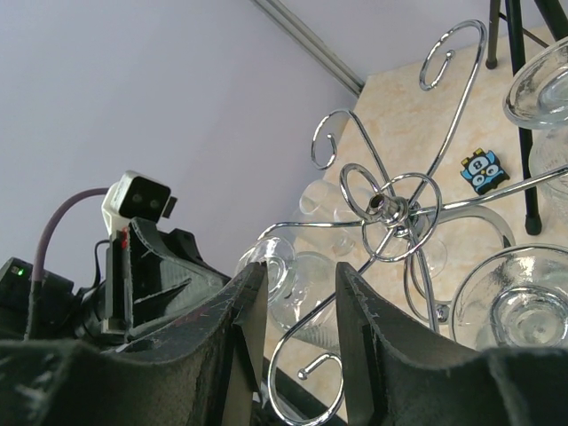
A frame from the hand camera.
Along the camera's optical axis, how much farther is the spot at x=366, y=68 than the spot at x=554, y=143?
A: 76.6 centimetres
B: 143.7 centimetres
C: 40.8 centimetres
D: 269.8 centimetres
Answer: A: 76.6 centimetres
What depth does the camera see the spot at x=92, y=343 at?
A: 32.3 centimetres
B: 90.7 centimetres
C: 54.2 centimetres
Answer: A: 32.3 centimetres
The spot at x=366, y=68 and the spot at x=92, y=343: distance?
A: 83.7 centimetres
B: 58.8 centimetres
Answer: A: 83.7 centimetres
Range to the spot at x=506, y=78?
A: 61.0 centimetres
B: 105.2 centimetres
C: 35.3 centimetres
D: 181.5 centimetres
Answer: A: 61.0 centimetres
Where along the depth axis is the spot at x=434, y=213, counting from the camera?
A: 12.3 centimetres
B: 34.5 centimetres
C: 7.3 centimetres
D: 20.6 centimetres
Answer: D: 20.6 centimetres
